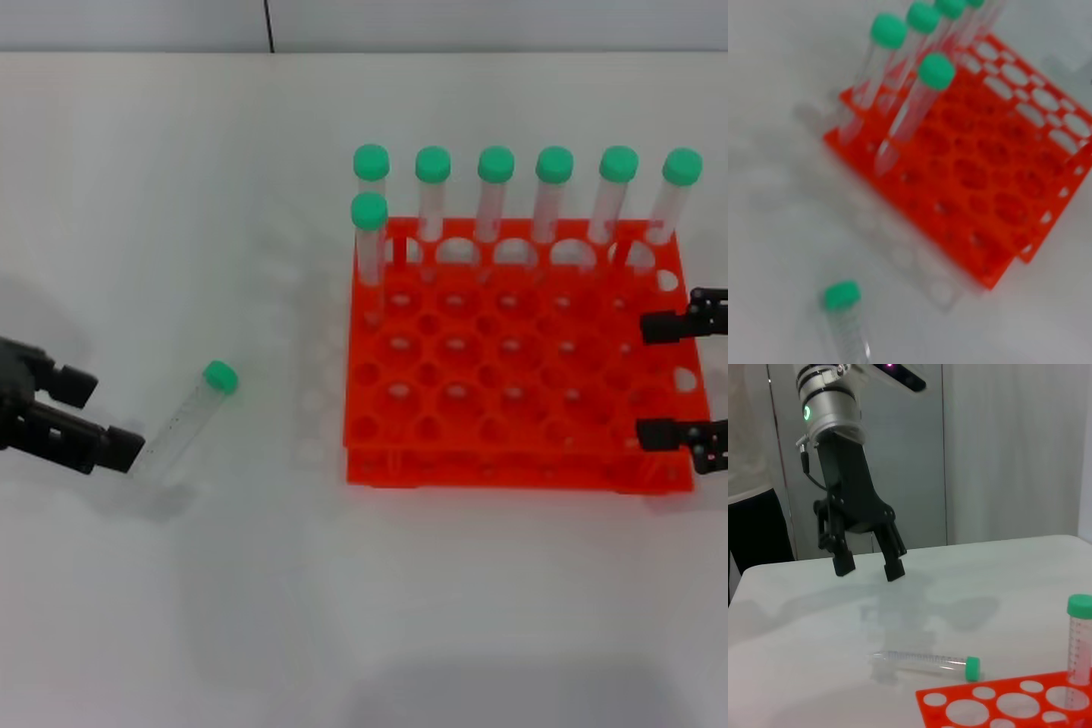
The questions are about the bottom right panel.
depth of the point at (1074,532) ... 91 centimetres.
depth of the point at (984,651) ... 48 centimetres.
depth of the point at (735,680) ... 44 centimetres.
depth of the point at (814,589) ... 63 centimetres.
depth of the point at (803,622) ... 54 centimetres.
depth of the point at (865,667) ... 46 centimetres.
